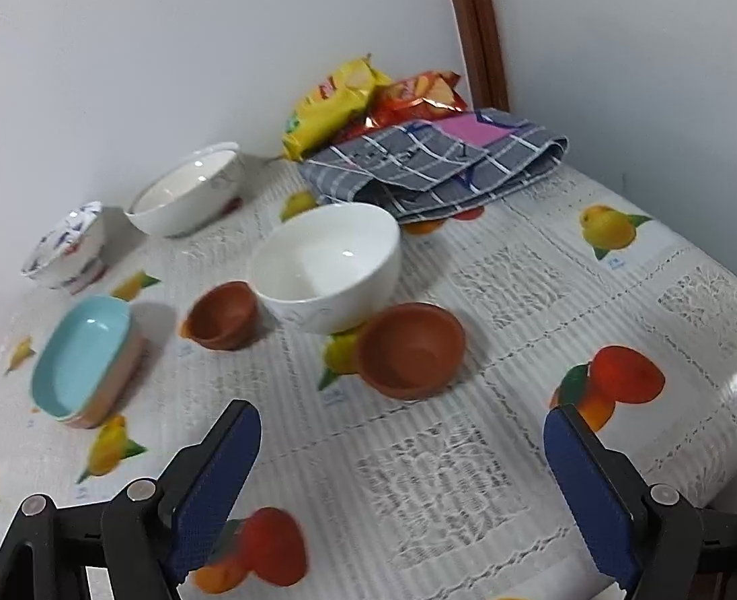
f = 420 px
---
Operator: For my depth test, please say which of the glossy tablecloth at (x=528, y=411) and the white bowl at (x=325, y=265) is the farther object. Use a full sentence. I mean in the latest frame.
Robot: Comparing how far the glossy tablecloth at (x=528, y=411) and the white bowl at (x=325, y=265) are from the camera, the farther is the white bowl.
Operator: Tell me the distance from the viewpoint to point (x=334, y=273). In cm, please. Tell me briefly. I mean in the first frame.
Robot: The distance from the camera to point (x=334, y=273) is 35.5 cm.
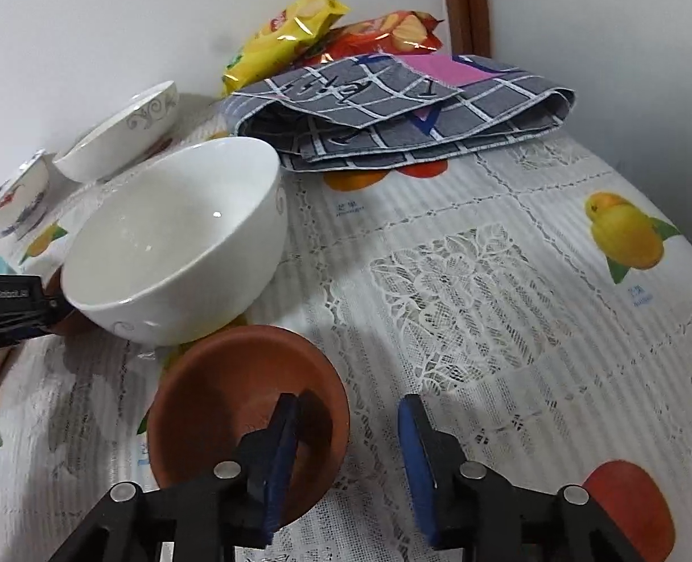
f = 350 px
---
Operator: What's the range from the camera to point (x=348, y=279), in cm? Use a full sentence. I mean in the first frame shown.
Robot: Relative to the camera, point (x=348, y=279) sits at a depth of 35.1 cm.
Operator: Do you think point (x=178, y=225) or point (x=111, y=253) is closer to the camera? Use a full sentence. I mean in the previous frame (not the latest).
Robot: Out of point (x=178, y=225) and point (x=111, y=253), closest to the camera is point (x=178, y=225).
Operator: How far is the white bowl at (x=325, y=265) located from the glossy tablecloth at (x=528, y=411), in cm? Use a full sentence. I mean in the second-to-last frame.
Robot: The real-world distance between the white bowl at (x=325, y=265) and the glossy tablecloth at (x=528, y=411) is approximately 20.6 cm.
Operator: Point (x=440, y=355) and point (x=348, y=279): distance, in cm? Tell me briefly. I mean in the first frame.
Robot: The estimated distance from point (x=348, y=279) to point (x=440, y=355) is 11.6 cm.
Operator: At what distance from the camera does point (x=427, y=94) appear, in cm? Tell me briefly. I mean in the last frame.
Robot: Point (x=427, y=94) sits 24.7 cm from the camera.
